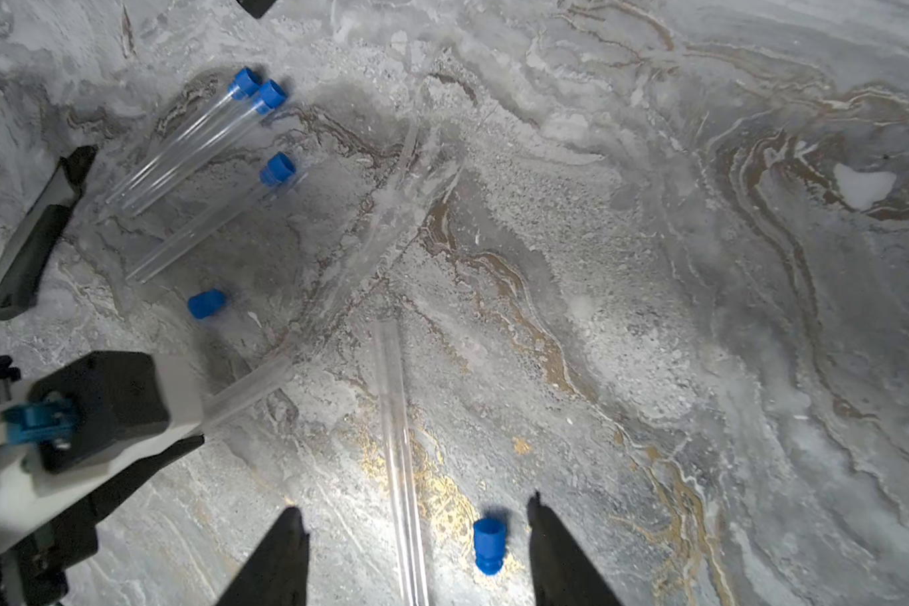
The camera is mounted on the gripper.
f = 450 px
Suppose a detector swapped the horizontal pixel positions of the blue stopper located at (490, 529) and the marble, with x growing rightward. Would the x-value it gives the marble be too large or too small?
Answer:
too small
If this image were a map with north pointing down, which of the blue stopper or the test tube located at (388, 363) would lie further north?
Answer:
the blue stopper
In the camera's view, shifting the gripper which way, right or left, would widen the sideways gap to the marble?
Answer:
left
